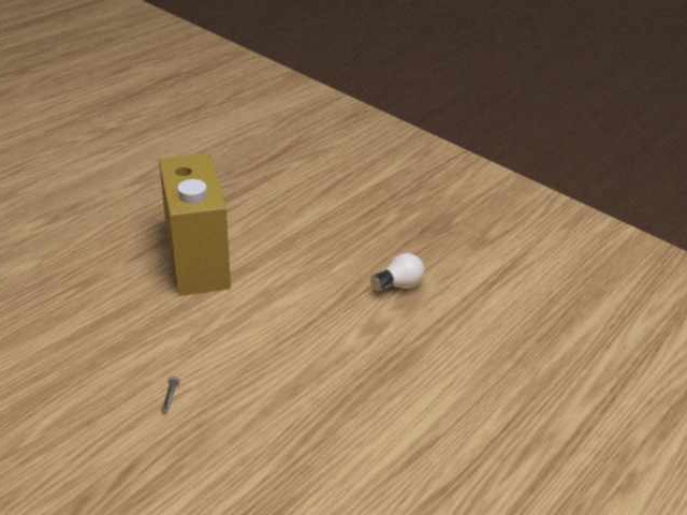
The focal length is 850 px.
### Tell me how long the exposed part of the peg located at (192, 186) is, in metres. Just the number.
0.007

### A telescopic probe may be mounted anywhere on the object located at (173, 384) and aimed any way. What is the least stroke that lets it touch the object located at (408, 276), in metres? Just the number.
0.143

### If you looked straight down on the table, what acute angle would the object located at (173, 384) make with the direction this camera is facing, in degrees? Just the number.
2

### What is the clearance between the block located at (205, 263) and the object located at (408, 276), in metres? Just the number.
0.093

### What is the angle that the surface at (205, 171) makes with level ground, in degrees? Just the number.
0

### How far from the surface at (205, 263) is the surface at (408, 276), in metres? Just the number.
0.134

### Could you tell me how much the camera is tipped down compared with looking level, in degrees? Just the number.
38

